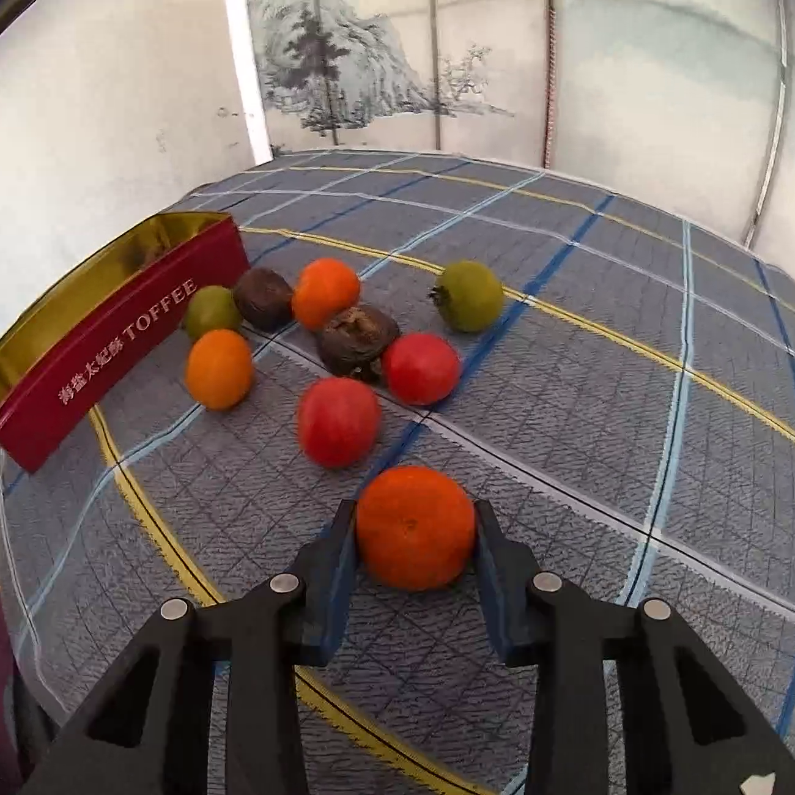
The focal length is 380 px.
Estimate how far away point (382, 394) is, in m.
0.17
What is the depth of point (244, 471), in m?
0.14
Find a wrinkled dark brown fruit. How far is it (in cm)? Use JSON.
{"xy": [357, 342], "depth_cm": 16.1}
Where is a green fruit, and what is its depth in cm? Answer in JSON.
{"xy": [211, 311], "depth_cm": 18.0}
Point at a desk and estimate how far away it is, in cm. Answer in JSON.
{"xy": [602, 380], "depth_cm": 16.9}
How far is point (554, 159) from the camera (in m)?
0.67
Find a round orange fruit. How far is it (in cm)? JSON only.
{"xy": [415, 526], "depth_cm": 9.9}
